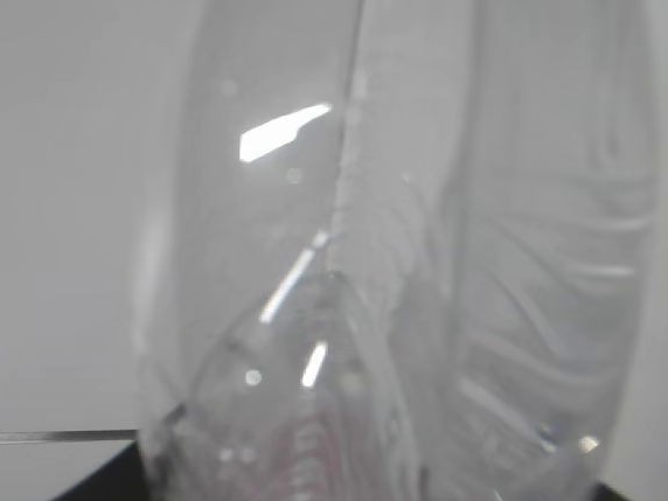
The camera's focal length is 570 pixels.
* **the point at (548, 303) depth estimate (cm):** 28.7
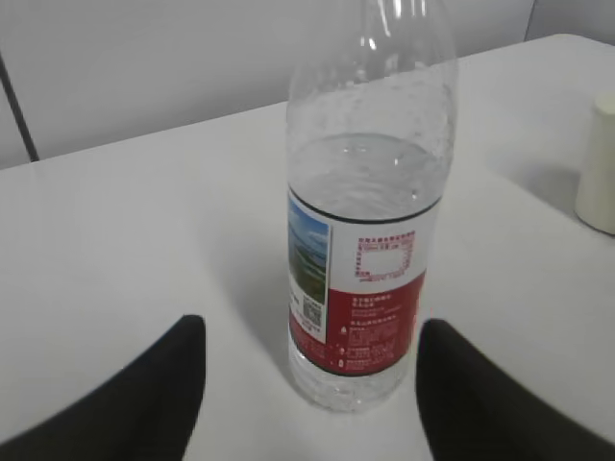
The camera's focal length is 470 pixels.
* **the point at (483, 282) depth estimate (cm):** 30.7
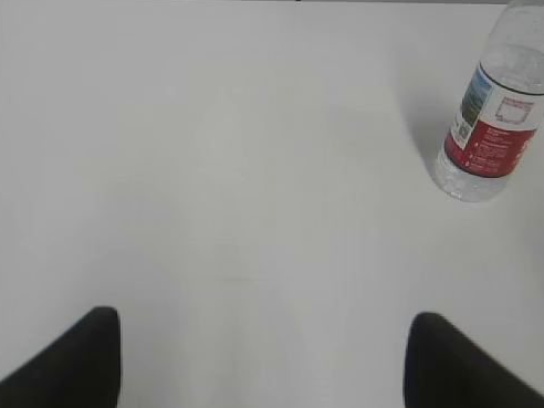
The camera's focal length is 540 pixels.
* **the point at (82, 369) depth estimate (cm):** 8.9
